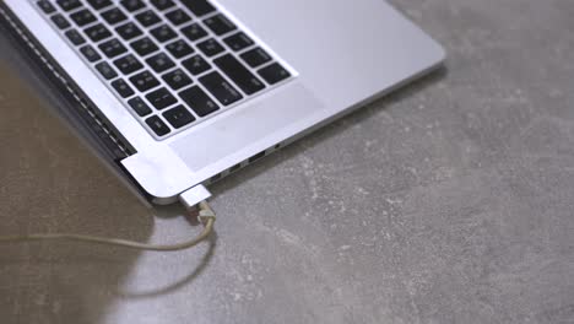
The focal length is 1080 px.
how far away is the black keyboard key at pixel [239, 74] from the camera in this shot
0.697 m
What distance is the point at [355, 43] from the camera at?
0.737 m
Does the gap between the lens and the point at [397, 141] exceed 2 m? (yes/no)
No
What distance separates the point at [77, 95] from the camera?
0.691 m
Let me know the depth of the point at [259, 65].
0.706 m
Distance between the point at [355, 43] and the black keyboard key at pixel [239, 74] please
0.090 m
